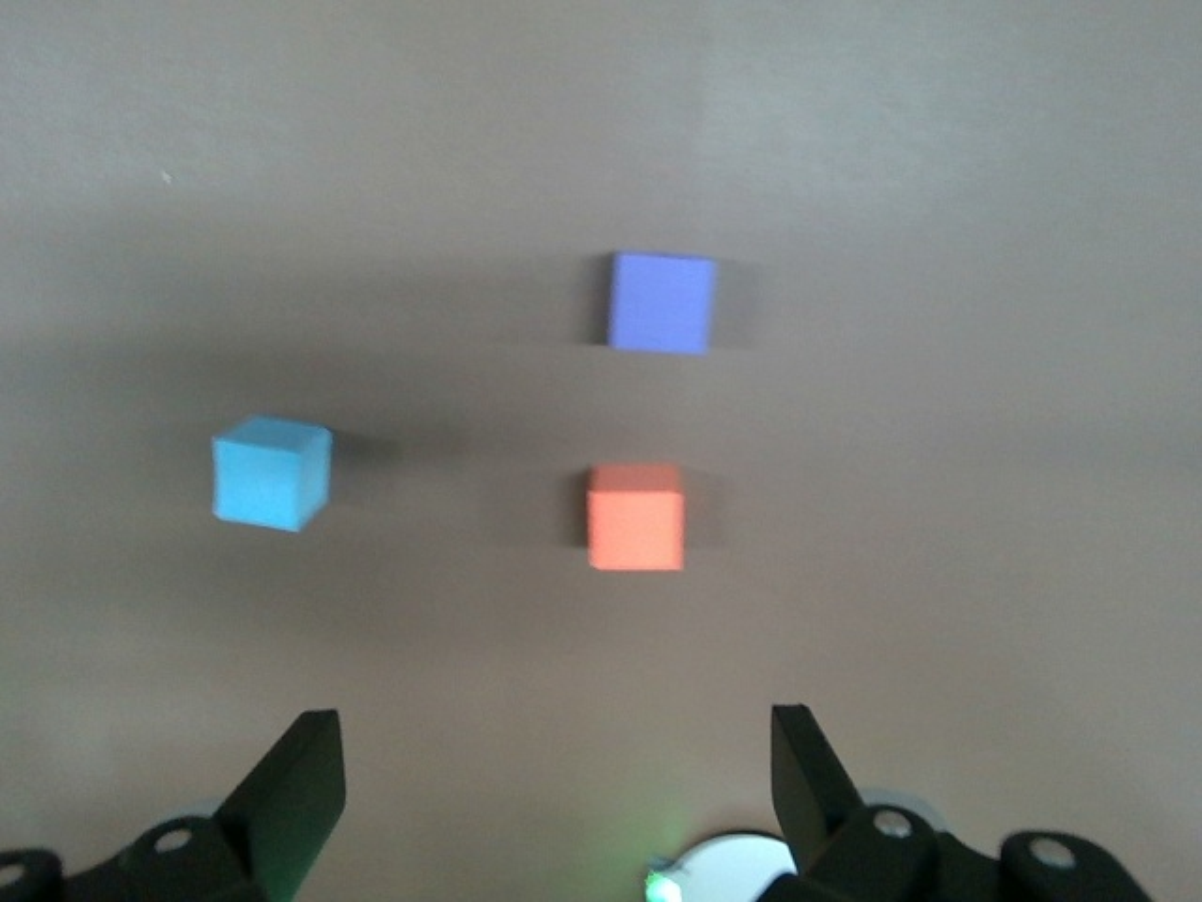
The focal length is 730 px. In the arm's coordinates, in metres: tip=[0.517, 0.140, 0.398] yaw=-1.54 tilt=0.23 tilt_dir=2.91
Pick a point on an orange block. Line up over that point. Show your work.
Orange block: pixel (635, 498)
Going straight down, the gripper lands at: (617, 358)
Gap right in the picture: about 0.015 m
Gap up in the picture: about -0.089 m
Picture right, in the arm's axes = (cos(yaw), sin(yaw)) = (cos(-1.54), sin(-1.54)) = (0.031, -1.000)
Picture up, in the arm's axes = (-sin(yaw), cos(yaw)) = (1.000, 0.031)
Move = gap right * picture right + gap up * picture up = 0.015 * (0.031, -1.000) + (-0.089) * (1.000, 0.031) = (-0.089, -0.018) m
Goal = tip + move = (0.517, 0.140) + (-0.089, -0.018) = (0.428, 0.122) m
Distance to move = sqrt((-0.089)^2 + (-0.018)^2) = 0.091 m
Lined up before the move (within 0.02 m)? 0.091 >= 0.02, so no
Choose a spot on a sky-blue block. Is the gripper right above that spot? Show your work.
Sky-blue block: pixel (269, 461)
Going straight down, the gripper lands at: (617, 358)
Gap right in the picture: about -0.242 m
Gap up in the picture: about -0.061 m
Picture right, in the arm's axes = (cos(yaw), sin(yaw)) = (cos(-1.54), sin(-1.54)) = (0.031, -1.000)
Picture up, in the arm's axes = (-sin(yaw), cos(yaw)) = (1.000, 0.031)
Move = gap right * picture right + gap up * picture up = -0.242 * (0.031, -1.000) + (-0.061) * (1.000, 0.031) = (-0.069, 0.240) m
Goal = tip + move = (0.517, 0.140) + (-0.069, 0.240) = (0.448, 0.380) m
Distance to move = sqrt((-0.069)^2 + 0.240^2) = 0.250 m
Lined up (within 0.02 m)? 0.250 >= 0.02, so no
